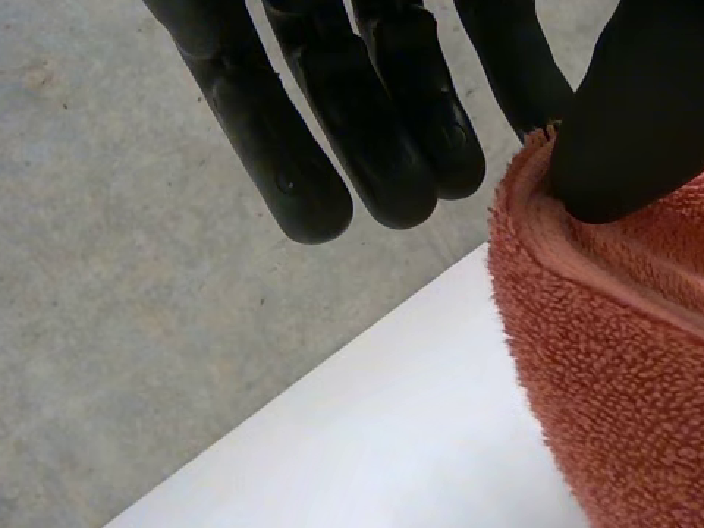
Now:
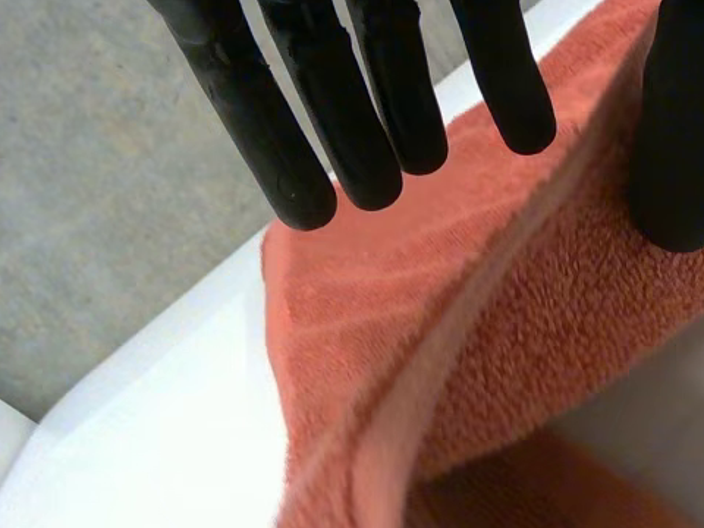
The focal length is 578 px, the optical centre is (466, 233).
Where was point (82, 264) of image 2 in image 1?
[92, 436]
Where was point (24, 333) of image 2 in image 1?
[24, 503]
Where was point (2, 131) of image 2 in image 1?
[43, 313]
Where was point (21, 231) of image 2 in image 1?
[42, 403]
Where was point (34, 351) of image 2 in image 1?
[30, 521]
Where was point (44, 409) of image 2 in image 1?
out of view
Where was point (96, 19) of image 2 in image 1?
[142, 219]
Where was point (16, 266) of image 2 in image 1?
[31, 437]
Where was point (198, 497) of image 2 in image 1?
out of view
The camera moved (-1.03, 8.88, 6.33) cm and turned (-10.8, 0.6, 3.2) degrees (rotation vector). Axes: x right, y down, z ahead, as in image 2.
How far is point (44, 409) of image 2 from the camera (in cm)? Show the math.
Same point in image 1: out of view, so can't triangulate
Depth by eye ≈ 58.1 cm
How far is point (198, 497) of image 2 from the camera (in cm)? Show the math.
Same point in image 1: out of view, so can't triangulate
Depth by eye ≈ 25.7 cm
